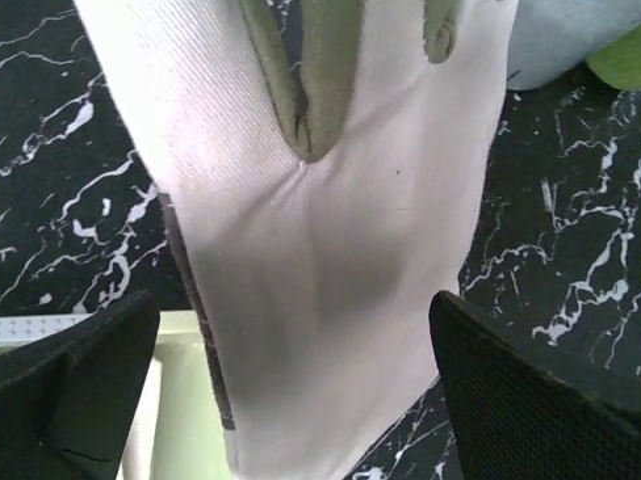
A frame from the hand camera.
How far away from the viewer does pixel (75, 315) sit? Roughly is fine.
The camera is 241 mm from pixel (75, 315).
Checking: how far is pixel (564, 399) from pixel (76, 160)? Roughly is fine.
329 mm
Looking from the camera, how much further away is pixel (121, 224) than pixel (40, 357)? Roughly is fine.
Estimated 240 mm.
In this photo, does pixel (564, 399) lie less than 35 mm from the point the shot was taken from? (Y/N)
N
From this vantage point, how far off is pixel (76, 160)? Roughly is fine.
Roughly 331 mm from the viewpoint.
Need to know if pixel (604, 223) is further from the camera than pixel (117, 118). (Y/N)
Y
